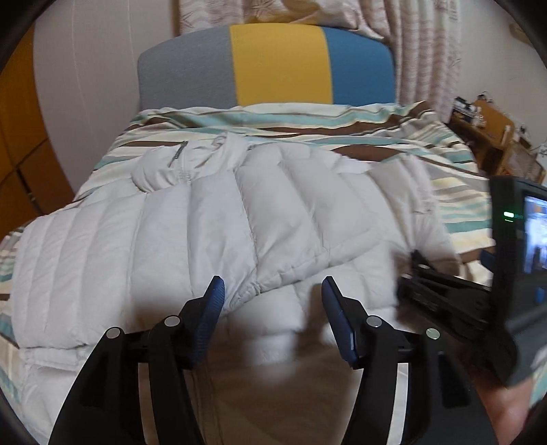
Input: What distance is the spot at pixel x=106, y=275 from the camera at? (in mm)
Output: About 122 mm.
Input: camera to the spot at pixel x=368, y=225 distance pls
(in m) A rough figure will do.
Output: 0.16 m or so.
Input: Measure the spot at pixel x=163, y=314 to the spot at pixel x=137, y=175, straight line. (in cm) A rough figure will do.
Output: Around 21 cm.
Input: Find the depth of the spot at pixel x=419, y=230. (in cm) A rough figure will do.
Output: About 18 cm.
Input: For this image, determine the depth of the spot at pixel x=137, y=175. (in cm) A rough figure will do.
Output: Its depth is about 23 cm.
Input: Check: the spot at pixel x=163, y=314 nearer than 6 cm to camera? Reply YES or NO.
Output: NO
